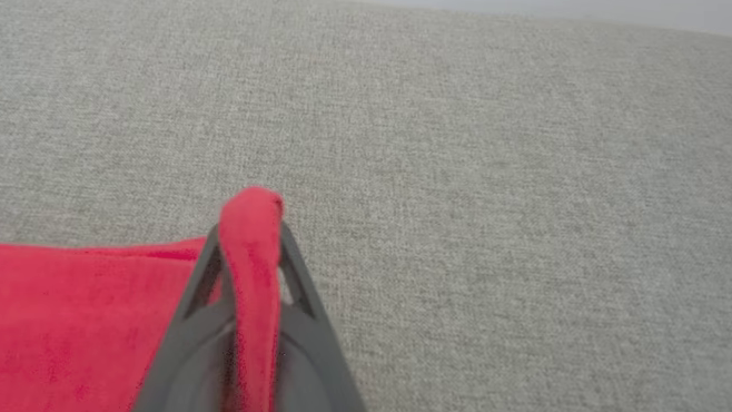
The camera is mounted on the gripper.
what depth is the point at (438, 104) at
Answer: 21.4 centimeters.
what depth is the point at (401, 17) at
Answer: 26.0 centimeters.
what depth is the point at (51, 54) at
Answer: 20.2 centimeters.
what depth is the point at (483, 231) at
Answer: 17.3 centimeters.
